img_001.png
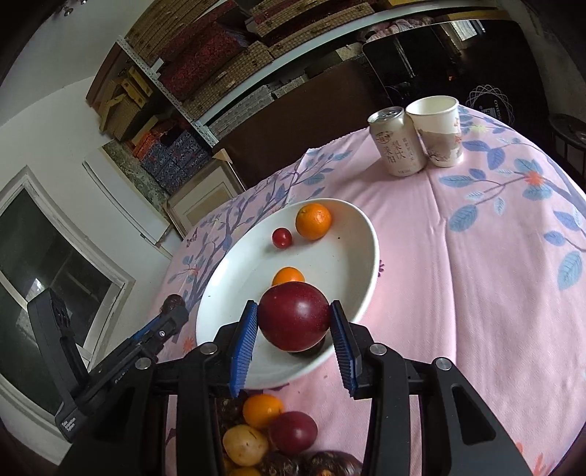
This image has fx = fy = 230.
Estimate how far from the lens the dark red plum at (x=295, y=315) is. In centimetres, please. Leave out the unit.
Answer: 10.5
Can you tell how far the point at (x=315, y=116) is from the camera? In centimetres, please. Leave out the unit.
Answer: 90.5
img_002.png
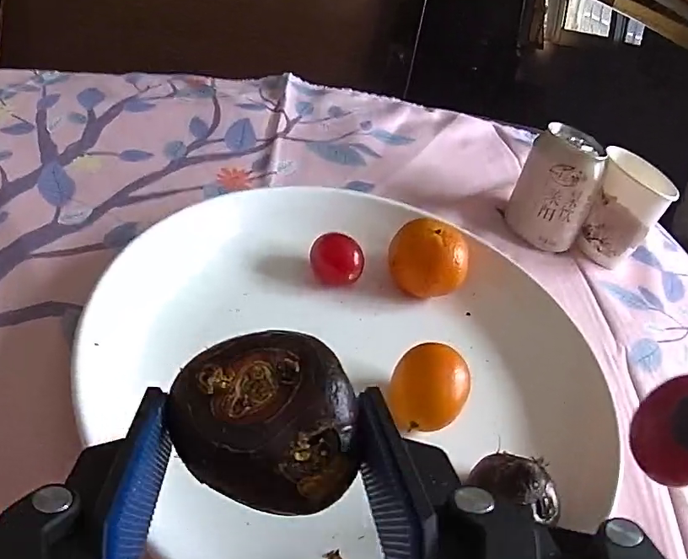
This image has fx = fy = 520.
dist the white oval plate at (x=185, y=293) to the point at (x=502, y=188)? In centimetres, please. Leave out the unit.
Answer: 31.9
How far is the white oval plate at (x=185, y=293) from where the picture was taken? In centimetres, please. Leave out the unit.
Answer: 24.5
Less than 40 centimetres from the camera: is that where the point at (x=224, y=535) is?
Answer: Yes.
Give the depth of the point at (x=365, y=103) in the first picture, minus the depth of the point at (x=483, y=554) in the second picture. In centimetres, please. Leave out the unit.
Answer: 74.0
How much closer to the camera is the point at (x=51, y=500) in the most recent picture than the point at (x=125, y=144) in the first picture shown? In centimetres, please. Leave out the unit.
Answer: 109.2
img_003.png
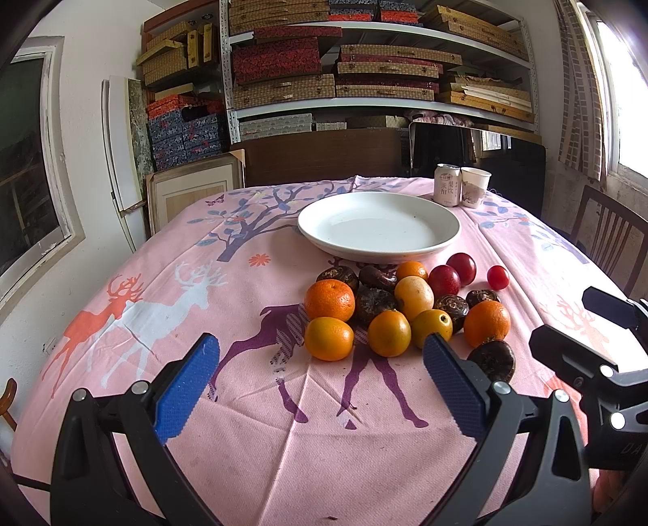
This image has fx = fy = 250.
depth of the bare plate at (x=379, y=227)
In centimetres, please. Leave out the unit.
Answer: 39.8
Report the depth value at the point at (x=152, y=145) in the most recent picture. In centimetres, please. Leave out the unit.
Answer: 117.9
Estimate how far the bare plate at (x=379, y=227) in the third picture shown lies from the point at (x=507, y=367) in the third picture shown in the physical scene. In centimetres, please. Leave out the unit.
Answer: 30.2
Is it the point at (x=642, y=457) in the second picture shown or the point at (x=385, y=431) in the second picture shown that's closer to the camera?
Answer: point at (x=385, y=431) in the second picture shown
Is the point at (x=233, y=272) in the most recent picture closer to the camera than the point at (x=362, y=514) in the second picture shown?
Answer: No.
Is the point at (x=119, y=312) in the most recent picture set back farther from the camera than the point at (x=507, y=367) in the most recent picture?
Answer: Yes.
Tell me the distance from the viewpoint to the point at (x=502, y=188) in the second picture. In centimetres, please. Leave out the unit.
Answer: 45.5
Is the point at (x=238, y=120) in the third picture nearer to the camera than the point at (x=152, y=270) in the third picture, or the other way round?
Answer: point at (x=152, y=270) in the third picture
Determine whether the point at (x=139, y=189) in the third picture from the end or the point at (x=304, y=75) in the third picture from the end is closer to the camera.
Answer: point at (x=304, y=75) in the third picture from the end
